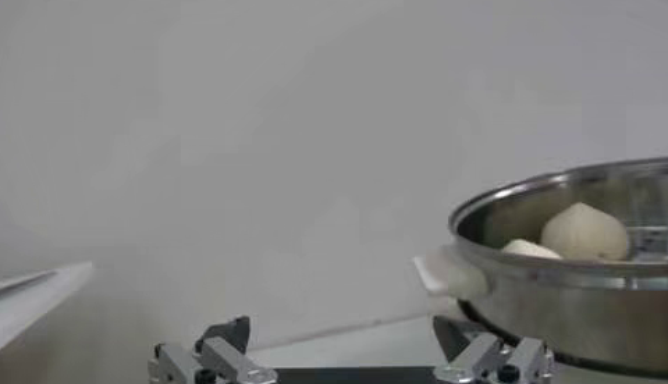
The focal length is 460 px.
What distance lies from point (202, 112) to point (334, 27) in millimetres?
223

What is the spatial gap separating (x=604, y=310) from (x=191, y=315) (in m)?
0.601

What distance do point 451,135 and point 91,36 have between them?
533mm

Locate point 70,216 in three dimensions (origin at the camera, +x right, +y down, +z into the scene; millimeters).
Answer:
(-404, 37, 681)

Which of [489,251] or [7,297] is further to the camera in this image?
[7,297]

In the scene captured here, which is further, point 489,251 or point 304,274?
point 304,274

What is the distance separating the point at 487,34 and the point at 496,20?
0.021 m

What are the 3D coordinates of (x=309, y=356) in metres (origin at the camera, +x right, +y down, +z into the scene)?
(-0.036, 0.243, 0.661)

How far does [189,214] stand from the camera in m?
0.686

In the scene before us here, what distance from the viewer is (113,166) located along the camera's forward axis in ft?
2.202

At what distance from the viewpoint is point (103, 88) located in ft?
2.143

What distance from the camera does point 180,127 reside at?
66.5cm

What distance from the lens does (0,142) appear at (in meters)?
0.661

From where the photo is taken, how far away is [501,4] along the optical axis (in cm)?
65.0

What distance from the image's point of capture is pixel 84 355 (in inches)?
28.23

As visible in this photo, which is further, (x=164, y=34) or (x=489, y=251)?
(x=164, y=34)

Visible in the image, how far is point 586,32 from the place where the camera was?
659 mm

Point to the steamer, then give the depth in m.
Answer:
(621, 305), 0.266 m
